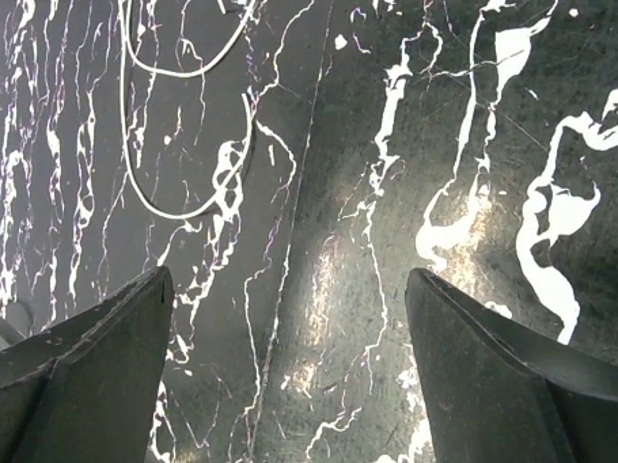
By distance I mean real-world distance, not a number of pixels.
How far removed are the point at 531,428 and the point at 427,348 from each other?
0.055 metres

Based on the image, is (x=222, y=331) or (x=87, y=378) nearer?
(x=87, y=378)

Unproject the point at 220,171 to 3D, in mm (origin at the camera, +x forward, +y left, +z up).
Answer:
(296, 49, 33)

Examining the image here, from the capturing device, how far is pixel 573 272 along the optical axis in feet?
0.597

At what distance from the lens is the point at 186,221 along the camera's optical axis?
0.315 meters

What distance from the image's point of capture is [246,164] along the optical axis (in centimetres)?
28.2

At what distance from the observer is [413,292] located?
0.466ft

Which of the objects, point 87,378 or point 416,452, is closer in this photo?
point 87,378

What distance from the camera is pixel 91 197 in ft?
1.271

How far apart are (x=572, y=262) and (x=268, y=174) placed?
0.148 meters

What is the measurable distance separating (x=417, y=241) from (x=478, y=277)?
0.095ft

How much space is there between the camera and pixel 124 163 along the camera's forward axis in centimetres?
35.9

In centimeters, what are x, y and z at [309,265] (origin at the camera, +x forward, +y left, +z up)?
(25.6, 0.0, -1.6)

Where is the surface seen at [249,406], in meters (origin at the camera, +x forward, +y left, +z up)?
(0.283, 0.032, -0.092)

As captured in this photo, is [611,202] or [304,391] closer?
[611,202]

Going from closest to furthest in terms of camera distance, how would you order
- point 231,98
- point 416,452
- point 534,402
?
1. point 534,402
2. point 416,452
3. point 231,98

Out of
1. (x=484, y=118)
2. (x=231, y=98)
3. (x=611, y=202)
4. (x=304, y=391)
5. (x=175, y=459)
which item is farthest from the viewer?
(x=175, y=459)

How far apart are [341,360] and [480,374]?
0.513 ft

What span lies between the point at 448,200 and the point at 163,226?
18.9 cm

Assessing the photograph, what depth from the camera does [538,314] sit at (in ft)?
0.622

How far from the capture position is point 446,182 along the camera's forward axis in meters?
0.211

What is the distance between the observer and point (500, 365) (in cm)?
8.4

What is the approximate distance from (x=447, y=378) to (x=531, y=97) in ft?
0.397
